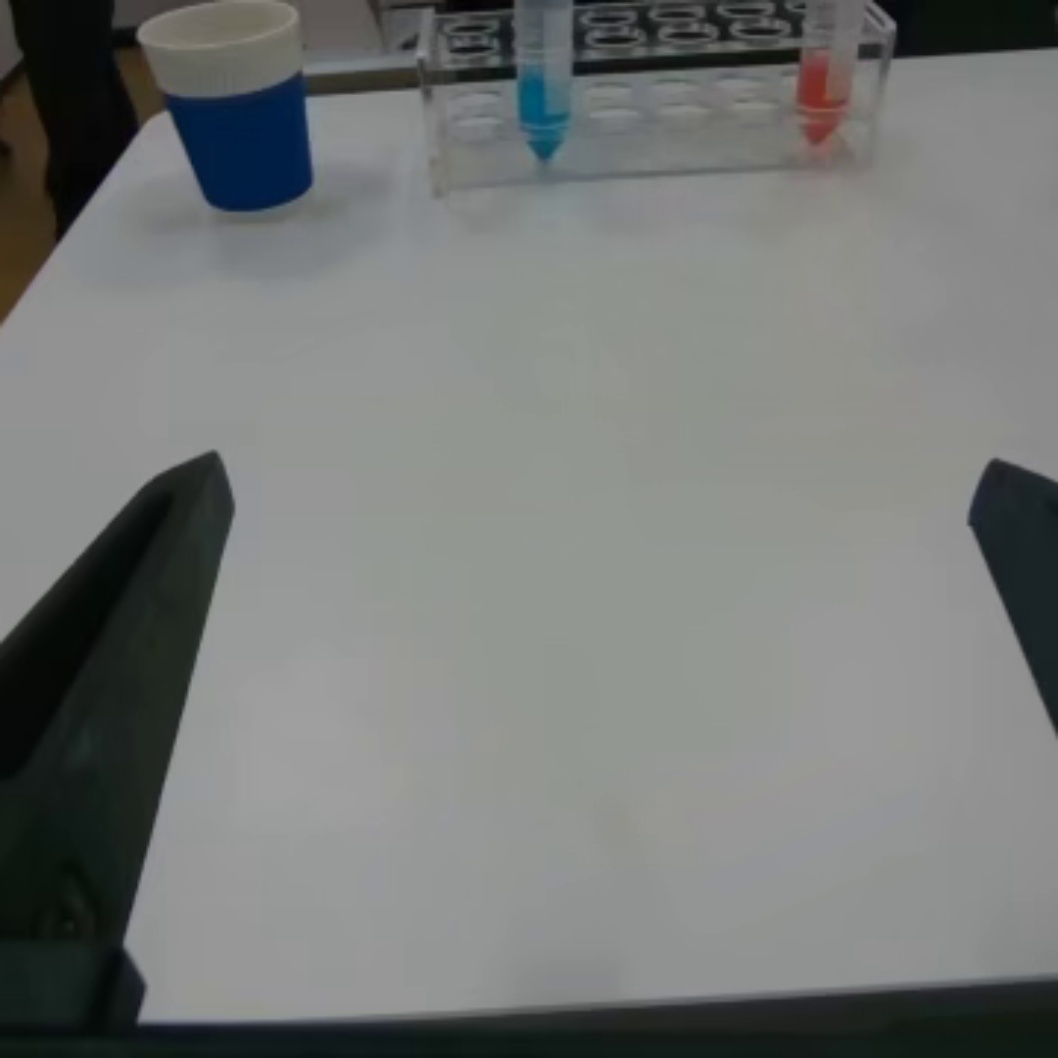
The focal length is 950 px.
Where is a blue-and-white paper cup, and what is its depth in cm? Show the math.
Pixel: (239, 171)
Opposite edges: (172, 113), (304, 101)
Apparent size = sqrt((304 - 172)^2 + (113 - 101)^2) = 133 px
Real size ≈ 6.4 cm
Distance from the camera = focal length * real size / apparent size = 950 * 6.4 / 133 = 45.7 cm
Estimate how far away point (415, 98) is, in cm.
61.1
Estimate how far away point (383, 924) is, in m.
0.225
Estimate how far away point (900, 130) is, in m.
0.544
